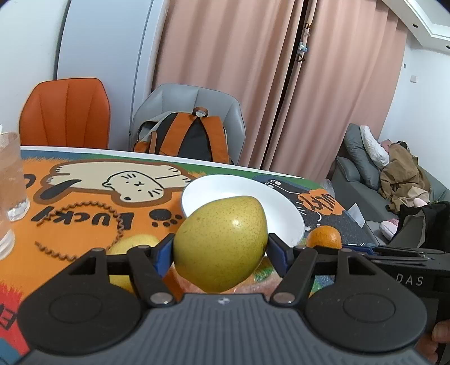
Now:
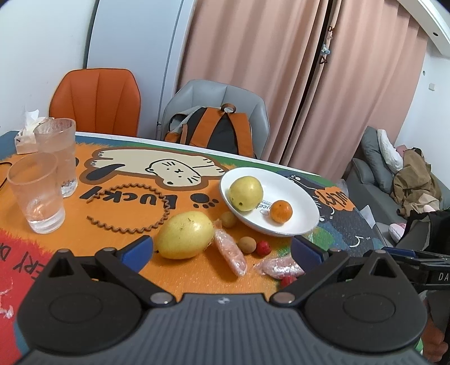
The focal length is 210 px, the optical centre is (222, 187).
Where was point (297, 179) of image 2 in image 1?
[277, 183]
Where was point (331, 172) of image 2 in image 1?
[315, 173]
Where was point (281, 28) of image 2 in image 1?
[256, 27]
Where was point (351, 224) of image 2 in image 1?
[342, 230]
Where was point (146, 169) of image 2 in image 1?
[103, 184]
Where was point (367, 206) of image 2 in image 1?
[355, 205]
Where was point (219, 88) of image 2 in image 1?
[190, 91]
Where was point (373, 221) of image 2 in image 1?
[363, 219]
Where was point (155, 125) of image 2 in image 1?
[127, 135]
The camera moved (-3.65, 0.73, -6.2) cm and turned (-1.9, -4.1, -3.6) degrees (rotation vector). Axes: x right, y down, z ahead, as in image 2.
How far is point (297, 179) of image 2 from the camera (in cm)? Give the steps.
Same point in image 1: (277, 183)
Lens distortion: small
Corrected for the turn = (277, 183) rotated by (1.9, 4.1, 3.6) degrees = (294, 180)
Shift in x = 294 - 297 = -3 px, too small to triangulate
Depth by eye: about 58.7 cm
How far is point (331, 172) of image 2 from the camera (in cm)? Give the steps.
Same point in image 1: (315, 173)
Lens distortion: too large to triangulate
Depth by eye: about 198.3 cm
